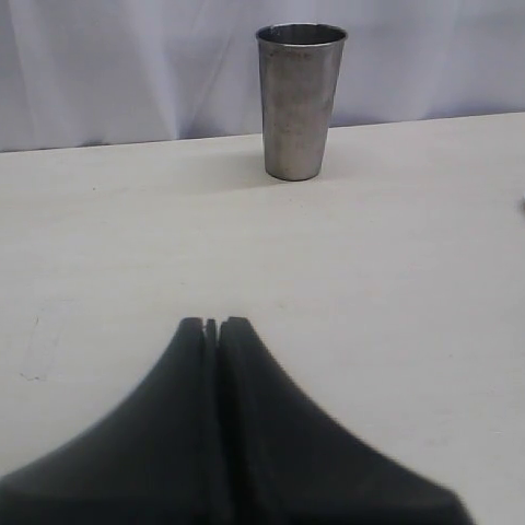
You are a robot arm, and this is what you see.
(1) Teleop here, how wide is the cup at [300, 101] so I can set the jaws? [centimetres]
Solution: About 7.2 cm
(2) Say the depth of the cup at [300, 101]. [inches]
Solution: About 20.3 in
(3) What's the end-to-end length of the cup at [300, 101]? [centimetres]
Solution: About 15.9 cm
